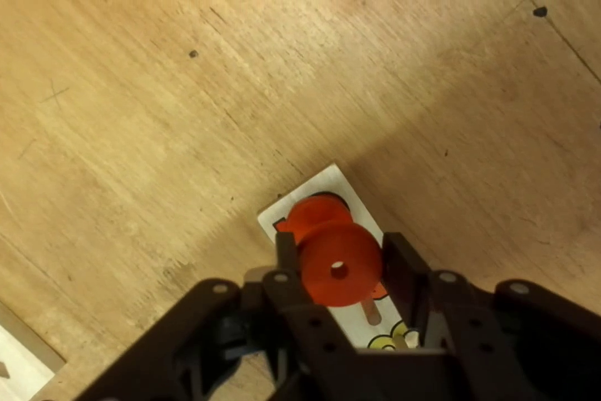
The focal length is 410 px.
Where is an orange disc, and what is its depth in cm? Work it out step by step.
Location: (340, 249)
Edge pixels: (335, 221), (347, 305)
Size in the image = sqrt((347 - 335)^2 + (305 - 221)^2) = 85 px
Real size: about 3.4 cm
Distance from the camera = focal length * real size / size in the image = 410 * 3.4 / 85 = 16.4 cm
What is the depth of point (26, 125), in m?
0.239
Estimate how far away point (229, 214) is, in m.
0.241
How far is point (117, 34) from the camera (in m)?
0.224
